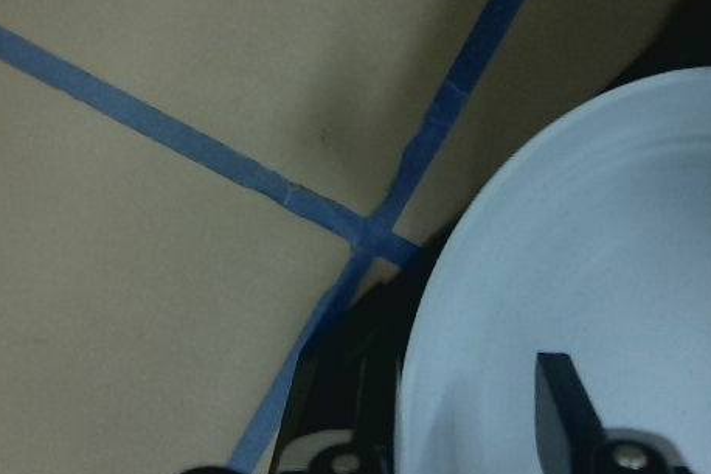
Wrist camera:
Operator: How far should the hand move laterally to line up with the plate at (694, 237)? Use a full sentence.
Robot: Seen from the wrist camera, the plate is offset from the fingertips by 6.9 cm right.
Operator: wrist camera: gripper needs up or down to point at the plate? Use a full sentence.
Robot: From the wrist cam's viewpoint, getting the tool on the plate means going up.
